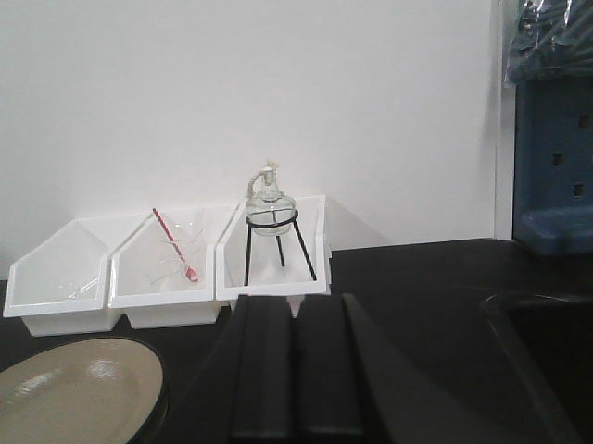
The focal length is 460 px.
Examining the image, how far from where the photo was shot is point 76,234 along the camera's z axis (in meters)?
0.835

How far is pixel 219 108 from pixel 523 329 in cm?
55.5

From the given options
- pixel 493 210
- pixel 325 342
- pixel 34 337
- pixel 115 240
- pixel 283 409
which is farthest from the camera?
pixel 115 240

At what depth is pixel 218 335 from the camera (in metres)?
0.645

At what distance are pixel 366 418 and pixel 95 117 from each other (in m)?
0.824

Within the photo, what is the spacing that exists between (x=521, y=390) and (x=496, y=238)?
365 millimetres

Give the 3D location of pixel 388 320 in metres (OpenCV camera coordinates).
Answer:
(0.125, 0.152, 0.628)

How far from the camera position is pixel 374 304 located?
26.17 inches

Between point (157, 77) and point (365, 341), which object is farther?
point (157, 77)

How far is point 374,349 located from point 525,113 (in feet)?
2.383

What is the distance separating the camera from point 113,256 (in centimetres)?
67.8

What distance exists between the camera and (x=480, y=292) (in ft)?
2.162

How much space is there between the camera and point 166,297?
64.4cm

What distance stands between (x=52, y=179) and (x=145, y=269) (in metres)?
0.278

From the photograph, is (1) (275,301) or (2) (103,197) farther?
(2) (103,197)

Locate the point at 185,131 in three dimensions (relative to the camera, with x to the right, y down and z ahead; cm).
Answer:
(-19.0, -13.3, 79.1)

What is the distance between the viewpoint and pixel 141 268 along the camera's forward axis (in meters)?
0.716

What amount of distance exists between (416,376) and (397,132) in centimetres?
71.6

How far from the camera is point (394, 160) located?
78.2 centimetres

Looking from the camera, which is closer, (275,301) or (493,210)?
(275,301)

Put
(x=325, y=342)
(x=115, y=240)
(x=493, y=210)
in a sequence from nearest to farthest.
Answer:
(x=325, y=342) < (x=493, y=210) < (x=115, y=240)

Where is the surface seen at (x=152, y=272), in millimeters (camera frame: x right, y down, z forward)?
(-230, 102, 740)

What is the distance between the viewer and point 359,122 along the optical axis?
2.505 ft
